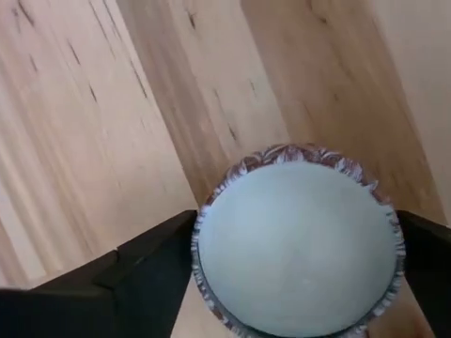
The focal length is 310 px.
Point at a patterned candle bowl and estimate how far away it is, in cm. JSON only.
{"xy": [298, 249], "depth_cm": 8.4}
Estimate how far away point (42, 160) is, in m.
0.126
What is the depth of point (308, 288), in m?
0.086
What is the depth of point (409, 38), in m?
0.106
